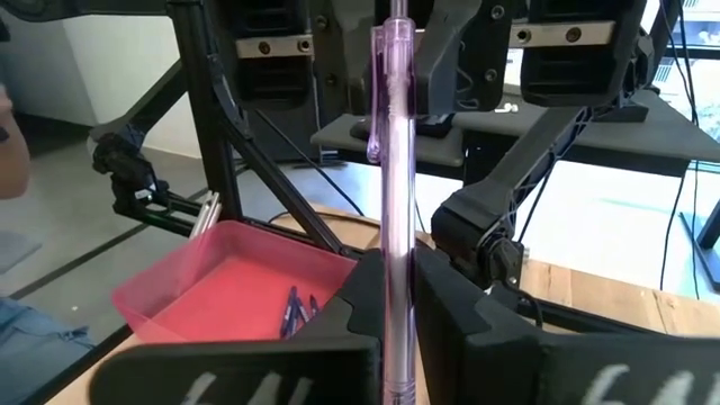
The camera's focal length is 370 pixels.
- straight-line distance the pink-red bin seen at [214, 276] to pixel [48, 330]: 0.53 m
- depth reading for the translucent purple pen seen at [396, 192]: 0.10 m
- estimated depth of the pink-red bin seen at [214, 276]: 0.53 m
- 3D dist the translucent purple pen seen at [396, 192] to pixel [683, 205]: 3.20 m
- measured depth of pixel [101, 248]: 2.02 m
